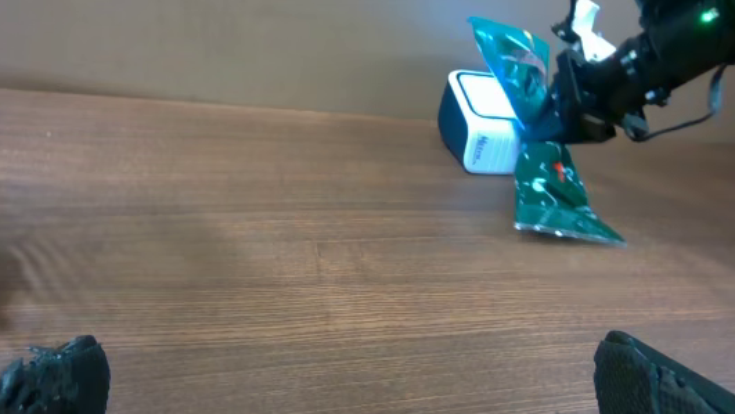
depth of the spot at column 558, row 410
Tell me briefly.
The distance between the lens and the spot at column 558, row 410 is 0.285 meters.

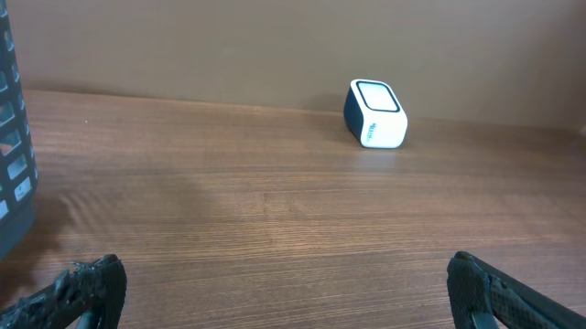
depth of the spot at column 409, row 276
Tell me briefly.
The distance between the lens and the spot at column 409, row 276 is 0.307 meters.

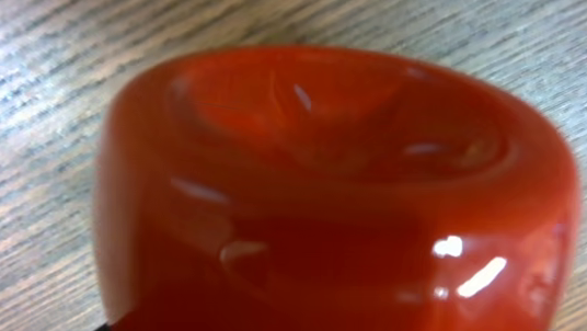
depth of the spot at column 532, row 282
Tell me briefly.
The distance between the lens and the spot at column 532, row 282 is 0.120 meters.

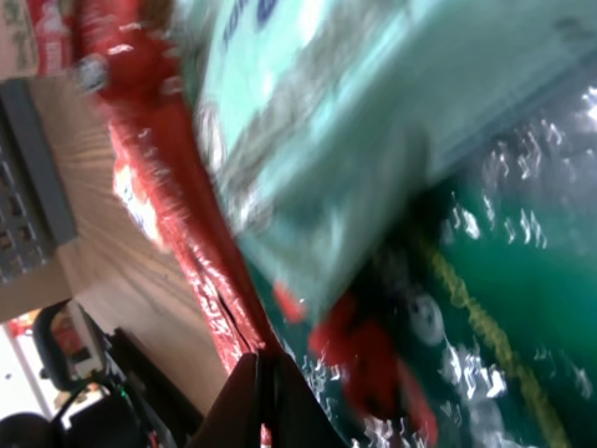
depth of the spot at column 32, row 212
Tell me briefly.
The distance between the lens and the spot at column 32, row 212 is 0.438 meters.

